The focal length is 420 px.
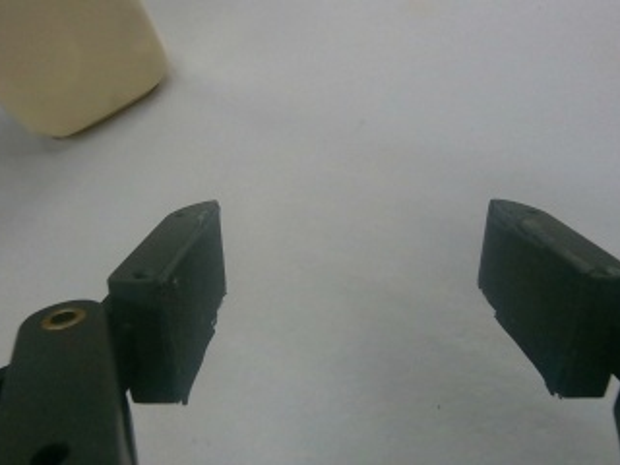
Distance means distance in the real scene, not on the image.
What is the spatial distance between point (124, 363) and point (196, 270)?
23 mm

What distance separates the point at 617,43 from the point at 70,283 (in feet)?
0.897

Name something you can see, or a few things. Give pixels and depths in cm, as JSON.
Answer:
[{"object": "cup", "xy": [49, 59], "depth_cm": 18.9}]

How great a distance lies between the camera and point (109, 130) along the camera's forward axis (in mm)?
225

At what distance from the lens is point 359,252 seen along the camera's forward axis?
16.3 centimetres

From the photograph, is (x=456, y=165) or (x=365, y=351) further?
(x=456, y=165)

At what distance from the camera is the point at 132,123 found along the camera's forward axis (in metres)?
0.225

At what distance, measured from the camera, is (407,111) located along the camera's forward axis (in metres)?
0.197

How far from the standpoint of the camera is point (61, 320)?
7.3 centimetres

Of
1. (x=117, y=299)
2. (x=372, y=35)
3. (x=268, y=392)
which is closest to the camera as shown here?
(x=117, y=299)

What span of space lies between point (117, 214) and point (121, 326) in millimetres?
134

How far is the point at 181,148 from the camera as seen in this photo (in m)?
0.209

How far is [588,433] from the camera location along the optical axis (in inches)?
4.70

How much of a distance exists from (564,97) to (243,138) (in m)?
0.150

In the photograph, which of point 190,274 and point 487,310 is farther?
point 487,310

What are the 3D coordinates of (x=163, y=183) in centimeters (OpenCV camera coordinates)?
(-6.8, -2.3, 19.9)

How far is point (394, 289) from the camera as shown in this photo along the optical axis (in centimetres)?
15.3

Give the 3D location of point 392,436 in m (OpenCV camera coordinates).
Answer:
(0.025, 0.063, 0.128)
